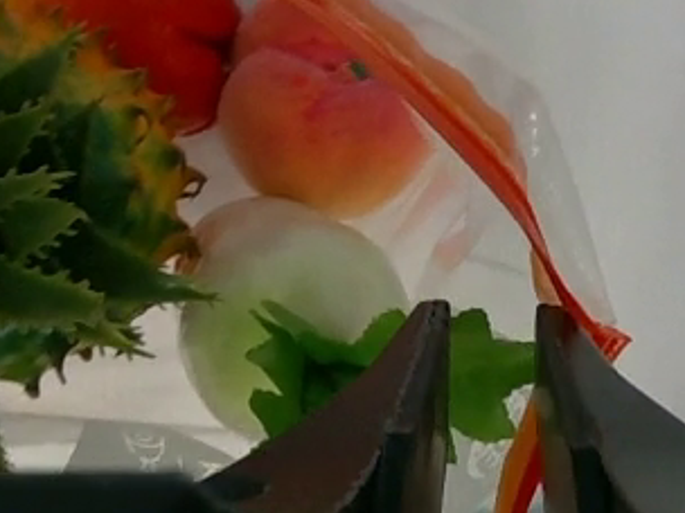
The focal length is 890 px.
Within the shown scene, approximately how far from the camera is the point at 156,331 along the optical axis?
1.208 ft

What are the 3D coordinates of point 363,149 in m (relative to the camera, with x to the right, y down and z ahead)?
(0.007, -0.031, 0.259)

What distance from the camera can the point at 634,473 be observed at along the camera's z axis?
3.03 inches

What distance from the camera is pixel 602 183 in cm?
36.4

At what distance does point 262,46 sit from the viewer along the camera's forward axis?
0.881 feet

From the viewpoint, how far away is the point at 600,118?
35.8 centimetres

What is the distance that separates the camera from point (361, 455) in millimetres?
87

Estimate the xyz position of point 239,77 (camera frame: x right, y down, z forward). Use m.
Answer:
(-0.029, -0.053, 0.265)

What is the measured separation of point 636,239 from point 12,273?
281 mm

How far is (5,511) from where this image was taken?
0.122 feet

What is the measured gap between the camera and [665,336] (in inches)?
14.94

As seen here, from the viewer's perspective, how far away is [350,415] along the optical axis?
9.9 cm

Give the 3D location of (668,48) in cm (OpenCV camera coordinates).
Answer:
(13.7, -8.8, 35.4)
